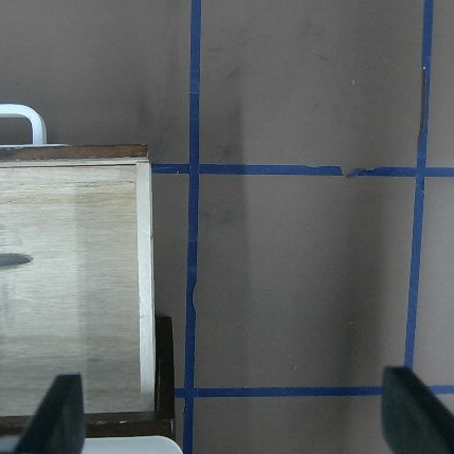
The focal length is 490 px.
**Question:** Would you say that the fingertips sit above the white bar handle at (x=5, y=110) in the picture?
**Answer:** No.

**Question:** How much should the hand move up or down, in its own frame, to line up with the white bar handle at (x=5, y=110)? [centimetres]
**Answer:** Up by 10.5 cm.

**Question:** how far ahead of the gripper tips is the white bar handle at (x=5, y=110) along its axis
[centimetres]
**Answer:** 20.6 cm.

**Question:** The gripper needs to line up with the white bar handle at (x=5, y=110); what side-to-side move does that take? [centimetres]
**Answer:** Left by 14.8 cm.

